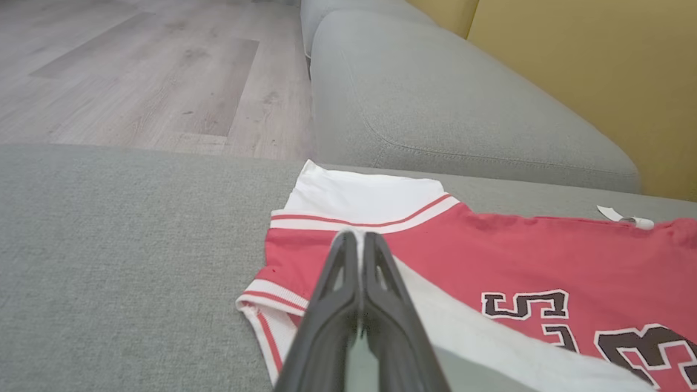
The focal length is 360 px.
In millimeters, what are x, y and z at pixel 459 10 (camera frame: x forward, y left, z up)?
(1551, -471, 786)

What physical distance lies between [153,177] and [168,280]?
0.127m

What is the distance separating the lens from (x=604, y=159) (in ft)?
2.060

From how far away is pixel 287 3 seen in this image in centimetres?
327.6

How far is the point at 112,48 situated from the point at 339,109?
4.736 feet

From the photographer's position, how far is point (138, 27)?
6.391ft

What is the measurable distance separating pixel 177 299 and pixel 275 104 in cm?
129.2

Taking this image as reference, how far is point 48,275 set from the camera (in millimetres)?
208

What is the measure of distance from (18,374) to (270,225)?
16.0cm

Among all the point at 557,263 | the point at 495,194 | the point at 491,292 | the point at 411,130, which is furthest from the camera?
the point at 411,130

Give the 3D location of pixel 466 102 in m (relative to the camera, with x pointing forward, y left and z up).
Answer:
(0.659, -0.214, 0.169)

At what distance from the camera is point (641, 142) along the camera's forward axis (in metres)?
0.703

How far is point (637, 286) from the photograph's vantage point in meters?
0.267

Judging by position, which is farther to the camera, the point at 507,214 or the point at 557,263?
the point at 507,214

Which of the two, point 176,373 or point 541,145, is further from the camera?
point 541,145

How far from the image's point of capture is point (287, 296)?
0.206 meters

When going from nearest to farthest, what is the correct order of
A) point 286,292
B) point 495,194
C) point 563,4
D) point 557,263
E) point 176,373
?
point 176,373
point 286,292
point 557,263
point 495,194
point 563,4

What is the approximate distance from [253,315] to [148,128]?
1.103m

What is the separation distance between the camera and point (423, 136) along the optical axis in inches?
22.09

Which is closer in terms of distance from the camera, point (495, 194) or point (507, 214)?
point (507, 214)

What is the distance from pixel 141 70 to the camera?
4.794 feet

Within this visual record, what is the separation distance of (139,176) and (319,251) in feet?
0.585

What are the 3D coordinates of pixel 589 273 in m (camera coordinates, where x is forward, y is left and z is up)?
(0.274, -0.190, -0.061)
